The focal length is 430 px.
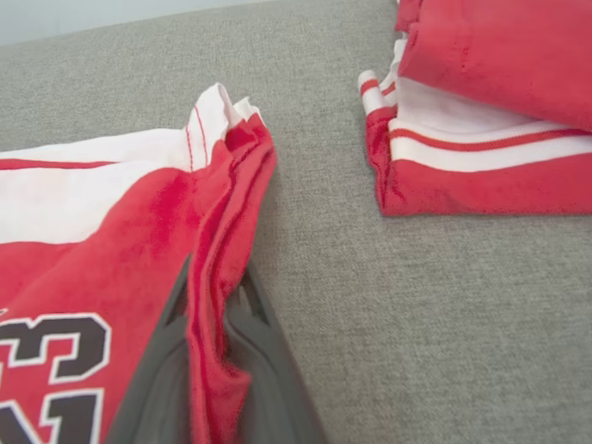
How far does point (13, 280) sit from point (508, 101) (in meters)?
0.171

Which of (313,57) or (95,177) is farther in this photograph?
(313,57)

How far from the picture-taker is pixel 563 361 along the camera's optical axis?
0.127 m

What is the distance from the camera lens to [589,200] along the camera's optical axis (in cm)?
15.5

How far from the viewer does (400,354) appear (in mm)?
126

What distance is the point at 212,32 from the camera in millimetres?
250

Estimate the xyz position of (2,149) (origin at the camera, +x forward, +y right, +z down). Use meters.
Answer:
(0.177, -0.136, -0.034)

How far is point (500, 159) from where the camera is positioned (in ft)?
0.513

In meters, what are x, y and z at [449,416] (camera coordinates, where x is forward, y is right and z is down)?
(0.117, 0.039, 0.050)

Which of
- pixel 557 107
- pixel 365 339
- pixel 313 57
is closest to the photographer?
pixel 365 339

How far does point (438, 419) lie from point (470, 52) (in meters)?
0.113

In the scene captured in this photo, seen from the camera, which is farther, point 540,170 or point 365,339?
point 540,170

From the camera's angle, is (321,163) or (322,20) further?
(322,20)

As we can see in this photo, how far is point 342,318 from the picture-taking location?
13.1cm

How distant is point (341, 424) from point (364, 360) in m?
0.019

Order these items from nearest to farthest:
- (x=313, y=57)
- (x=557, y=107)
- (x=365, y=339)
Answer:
1. (x=365, y=339)
2. (x=557, y=107)
3. (x=313, y=57)

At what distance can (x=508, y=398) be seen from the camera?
12.0 cm

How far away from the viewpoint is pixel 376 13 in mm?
256

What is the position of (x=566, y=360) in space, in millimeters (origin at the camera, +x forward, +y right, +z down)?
(127, 74, 38)

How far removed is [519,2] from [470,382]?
5.56 inches

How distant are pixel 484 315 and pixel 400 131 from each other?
66mm

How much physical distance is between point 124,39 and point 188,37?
0.141 ft

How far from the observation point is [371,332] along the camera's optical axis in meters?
0.129
